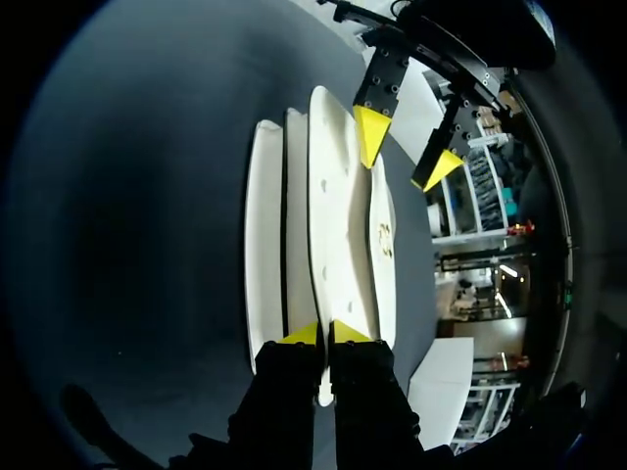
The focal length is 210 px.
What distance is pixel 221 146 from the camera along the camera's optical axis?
12.4 cm

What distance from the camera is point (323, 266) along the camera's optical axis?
0.362 feet

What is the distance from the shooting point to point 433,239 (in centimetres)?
219.4

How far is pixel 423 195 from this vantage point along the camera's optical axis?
0.621 metres

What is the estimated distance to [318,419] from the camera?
15.7 centimetres

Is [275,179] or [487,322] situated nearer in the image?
[275,179]

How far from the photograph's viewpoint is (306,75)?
21.1cm

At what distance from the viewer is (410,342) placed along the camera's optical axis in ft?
1.252

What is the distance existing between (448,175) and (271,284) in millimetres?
2798

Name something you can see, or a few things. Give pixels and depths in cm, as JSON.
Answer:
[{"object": "bag", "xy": [327, 216], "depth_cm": 11.7}]

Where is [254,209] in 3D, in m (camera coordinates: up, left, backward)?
(0.024, 0.049, -0.138)

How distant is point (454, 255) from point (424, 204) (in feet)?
6.417

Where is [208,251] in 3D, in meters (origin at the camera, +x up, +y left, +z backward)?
(-0.005, 0.070, -0.112)

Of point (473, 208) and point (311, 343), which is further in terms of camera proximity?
point (473, 208)

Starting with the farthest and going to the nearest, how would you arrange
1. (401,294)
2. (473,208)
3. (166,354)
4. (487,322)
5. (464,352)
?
(487,322), (473,208), (464,352), (401,294), (166,354)

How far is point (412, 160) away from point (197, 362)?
0.660 m

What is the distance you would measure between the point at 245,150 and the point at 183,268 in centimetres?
9.7

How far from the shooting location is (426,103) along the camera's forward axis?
1.148 ft
